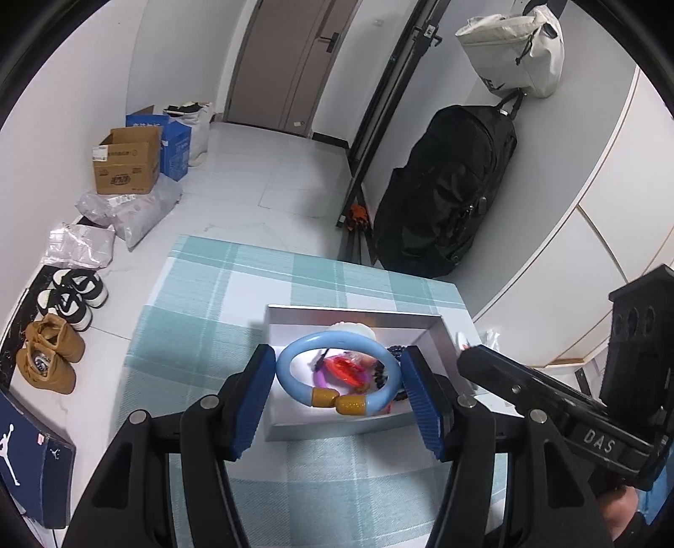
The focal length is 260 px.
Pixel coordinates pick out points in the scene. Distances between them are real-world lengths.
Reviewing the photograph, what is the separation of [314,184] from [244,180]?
42.0 cm

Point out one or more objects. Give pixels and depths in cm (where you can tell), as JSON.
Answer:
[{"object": "tray", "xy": [441, 337], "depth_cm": 25.5}, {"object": "light-blue bangle", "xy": [295, 352]}, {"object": "checked tablecloth", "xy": [201, 296], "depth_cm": 25.0}]

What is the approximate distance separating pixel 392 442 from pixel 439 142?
1.751 feet

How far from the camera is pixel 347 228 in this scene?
1167mm

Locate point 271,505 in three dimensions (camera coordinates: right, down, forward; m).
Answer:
(-0.050, 0.166, 0.141)

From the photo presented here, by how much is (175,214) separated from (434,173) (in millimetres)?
980

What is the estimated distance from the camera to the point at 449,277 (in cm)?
60.9

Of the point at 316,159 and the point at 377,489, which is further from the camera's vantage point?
the point at 316,159

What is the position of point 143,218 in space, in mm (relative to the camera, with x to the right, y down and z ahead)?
(-690, -245, 717)

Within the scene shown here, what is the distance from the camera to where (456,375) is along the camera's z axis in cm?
22.5

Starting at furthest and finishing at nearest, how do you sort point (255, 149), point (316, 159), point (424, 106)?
1. point (316, 159)
2. point (255, 149)
3. point (424, 106)

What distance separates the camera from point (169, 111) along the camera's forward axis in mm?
864

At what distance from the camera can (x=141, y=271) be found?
0.682 m

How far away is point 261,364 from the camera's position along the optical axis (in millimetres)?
100

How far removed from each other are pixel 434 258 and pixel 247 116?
2264mm

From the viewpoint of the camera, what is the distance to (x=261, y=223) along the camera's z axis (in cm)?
105.6

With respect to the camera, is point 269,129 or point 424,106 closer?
point 424,106

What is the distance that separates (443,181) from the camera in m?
0.436
